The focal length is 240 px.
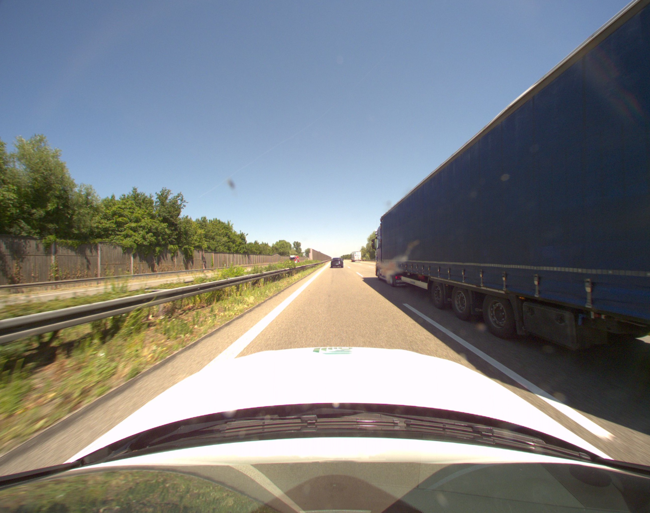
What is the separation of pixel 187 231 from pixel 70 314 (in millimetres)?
39425

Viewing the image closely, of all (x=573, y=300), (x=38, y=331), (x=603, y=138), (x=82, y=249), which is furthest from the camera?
(x=82, y=249)

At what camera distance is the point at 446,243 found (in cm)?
644

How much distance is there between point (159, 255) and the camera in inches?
1331

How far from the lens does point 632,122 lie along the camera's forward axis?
2420 mm

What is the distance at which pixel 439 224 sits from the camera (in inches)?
269

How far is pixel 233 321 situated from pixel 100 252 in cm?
2892

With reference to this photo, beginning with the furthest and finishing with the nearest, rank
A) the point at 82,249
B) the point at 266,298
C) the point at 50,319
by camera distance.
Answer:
the point at 82,249
the point at 266,298
the point at 50,319

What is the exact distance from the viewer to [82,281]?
2131 cm

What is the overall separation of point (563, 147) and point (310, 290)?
32.5 feet

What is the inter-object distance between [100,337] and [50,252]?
2594cm

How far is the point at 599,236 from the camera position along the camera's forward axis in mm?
2719

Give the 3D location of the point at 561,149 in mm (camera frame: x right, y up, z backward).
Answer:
(3021, 1362, -3170)

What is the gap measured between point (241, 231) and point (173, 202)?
2800 cm

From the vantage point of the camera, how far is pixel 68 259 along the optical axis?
22.3 metres

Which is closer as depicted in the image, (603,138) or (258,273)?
(603,138)

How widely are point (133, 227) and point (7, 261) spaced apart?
12704 mm

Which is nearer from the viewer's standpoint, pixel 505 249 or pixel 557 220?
pixel 557 220

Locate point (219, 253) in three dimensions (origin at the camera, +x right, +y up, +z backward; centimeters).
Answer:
(-2243, 34, -4943)

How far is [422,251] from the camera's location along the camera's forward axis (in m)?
8.20

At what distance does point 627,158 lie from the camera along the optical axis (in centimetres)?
245

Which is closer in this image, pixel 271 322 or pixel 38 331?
pixel 38 331

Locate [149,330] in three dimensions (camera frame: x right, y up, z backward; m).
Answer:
(-3.85, -1.60, -5.20)
